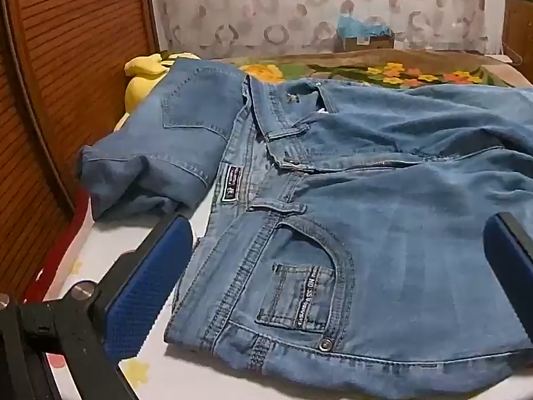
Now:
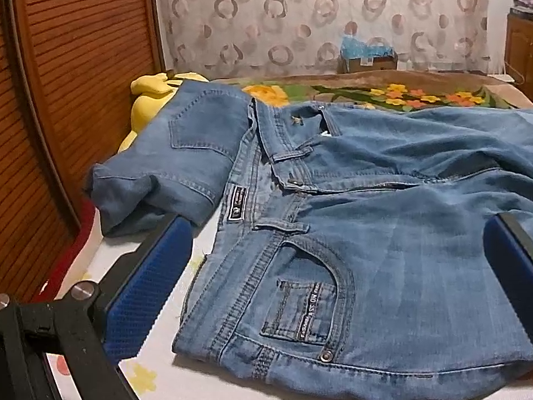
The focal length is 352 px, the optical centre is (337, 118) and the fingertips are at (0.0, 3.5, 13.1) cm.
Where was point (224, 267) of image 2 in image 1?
[217, 251]
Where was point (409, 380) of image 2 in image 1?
[412, 370]
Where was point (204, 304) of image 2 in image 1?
[196, 290]
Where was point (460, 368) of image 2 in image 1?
[466, 357]
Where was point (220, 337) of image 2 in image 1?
[213, 326]
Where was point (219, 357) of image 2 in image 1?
[213, 347]
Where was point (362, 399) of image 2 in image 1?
[364, 390]
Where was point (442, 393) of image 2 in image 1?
[447, 384]
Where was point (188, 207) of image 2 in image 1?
[180, 188]
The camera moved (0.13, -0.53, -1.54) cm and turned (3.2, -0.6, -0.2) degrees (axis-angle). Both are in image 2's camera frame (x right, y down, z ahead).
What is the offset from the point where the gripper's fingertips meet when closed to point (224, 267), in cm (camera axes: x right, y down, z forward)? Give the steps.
Same point in image 1: (217, 251)
Lens distortion: too large to triangulate
Depth by eye ≈ 27.4 cm
Right of the camera ≈ -9.8 cm
Down from the camera ≈ 12.9 cm
From the fingertips = (right, down, depth) − fingertips = (-9.8, 12.9, 27.4) − (0.0, 3.5, 13.1) = (-9.8, 9.4, 14.3) cm
Would the fingertips close on that exact spot? no
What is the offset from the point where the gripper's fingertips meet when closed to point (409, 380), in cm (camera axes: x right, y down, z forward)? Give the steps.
Same point in image 1: (412, 370)
Lens distortion: too large to triangulate
Depth by eye ≈ 18.8 cm
Right of the camera ≈ 4.9 cm
Down from the camera ≈ 17.9 cm
From the fingertips = (right, down, depth) − fingertips = (4.9, 17.9, 18.8) − (0.0, 3.5, 13.1) = (4.9, 14.4, 5.7) cm
Would the fingertips close on that exact spot? no
